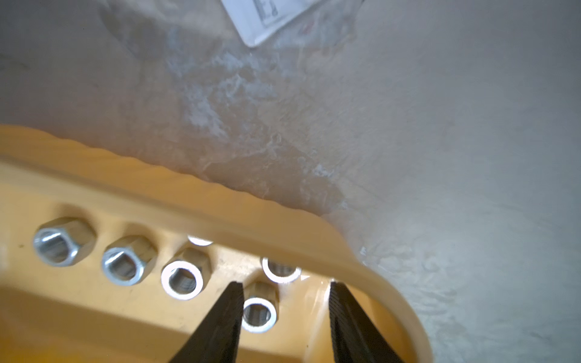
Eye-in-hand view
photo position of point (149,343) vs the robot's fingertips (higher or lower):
Lower.
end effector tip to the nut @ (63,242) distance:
13.9 centimetres.
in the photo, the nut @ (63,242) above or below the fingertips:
Above.
